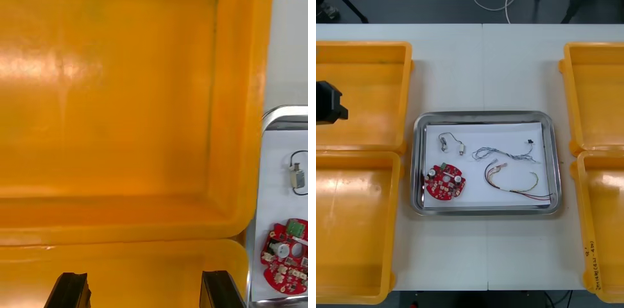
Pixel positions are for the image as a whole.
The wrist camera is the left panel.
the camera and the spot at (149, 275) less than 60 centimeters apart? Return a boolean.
True

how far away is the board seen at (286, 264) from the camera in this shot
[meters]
0.296 meters

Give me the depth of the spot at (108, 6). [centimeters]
24.2 centimeters

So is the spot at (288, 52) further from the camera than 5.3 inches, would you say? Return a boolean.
True

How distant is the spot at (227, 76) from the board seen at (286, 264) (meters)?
0.230 meters

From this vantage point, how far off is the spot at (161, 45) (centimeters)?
25.5 centimeters

